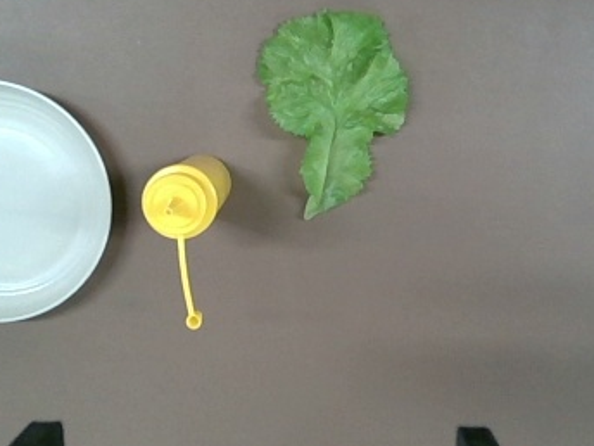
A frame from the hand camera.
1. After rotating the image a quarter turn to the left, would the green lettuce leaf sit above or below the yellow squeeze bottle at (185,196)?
above
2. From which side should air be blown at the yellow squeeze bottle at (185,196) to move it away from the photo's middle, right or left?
right
